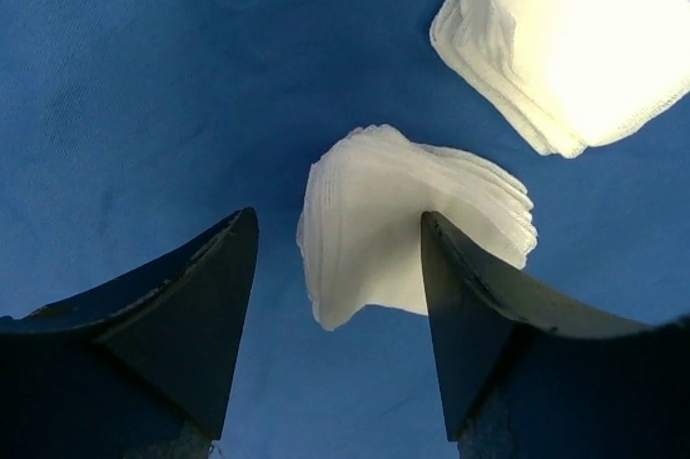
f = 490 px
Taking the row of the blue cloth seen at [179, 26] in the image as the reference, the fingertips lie below it.
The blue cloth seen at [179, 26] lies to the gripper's left.
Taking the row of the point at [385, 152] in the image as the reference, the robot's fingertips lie below it.
